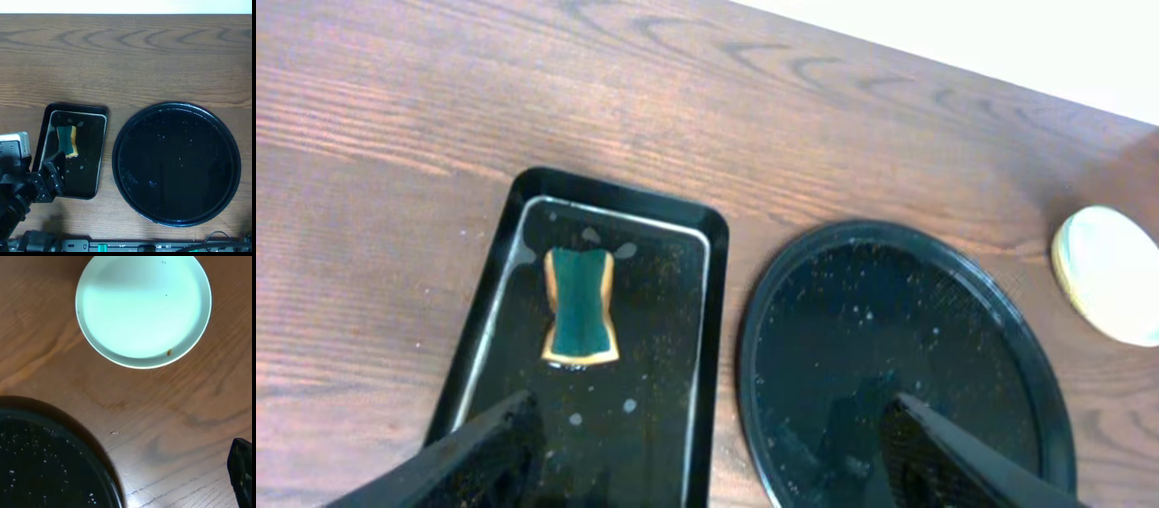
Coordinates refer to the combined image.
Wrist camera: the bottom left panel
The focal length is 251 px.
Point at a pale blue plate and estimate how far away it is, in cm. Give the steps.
Position in the image: (144, 300)
Endpoints: (76, 302), (211, 302)
Size in the image = 211 − 76 = 135 px
Real size ≈ 19.1 cm
Distance from the camera = focal length × real size ÷ size in the image = 251 × 19.1 ÷ 135 = 35.5 cm
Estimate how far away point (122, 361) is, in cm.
36.2
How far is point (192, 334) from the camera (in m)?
0.355
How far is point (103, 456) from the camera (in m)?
0.367
